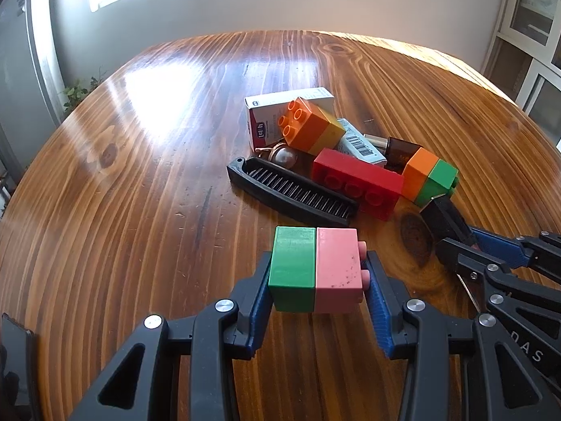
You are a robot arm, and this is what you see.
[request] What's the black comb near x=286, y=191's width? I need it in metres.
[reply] 0.030 m
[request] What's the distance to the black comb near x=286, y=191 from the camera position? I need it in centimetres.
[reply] 17.3 cm
